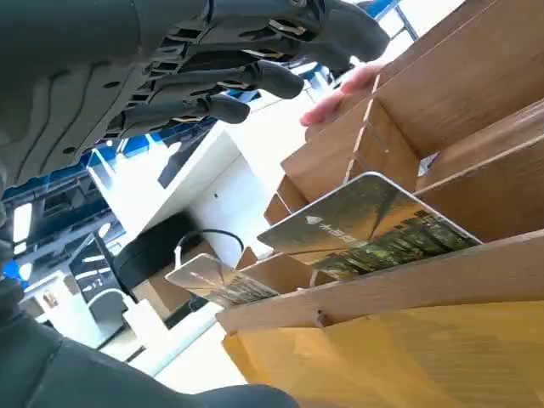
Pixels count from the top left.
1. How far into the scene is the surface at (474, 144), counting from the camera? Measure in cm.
About 21.6 centimetres
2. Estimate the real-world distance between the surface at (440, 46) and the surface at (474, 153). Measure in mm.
About 64 millimetres
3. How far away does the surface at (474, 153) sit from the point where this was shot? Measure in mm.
About 212 millimetres
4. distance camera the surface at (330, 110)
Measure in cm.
About 29.5 centimetres
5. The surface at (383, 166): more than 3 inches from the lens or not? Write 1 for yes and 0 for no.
1
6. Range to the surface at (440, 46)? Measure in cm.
About 19.9 centimetres
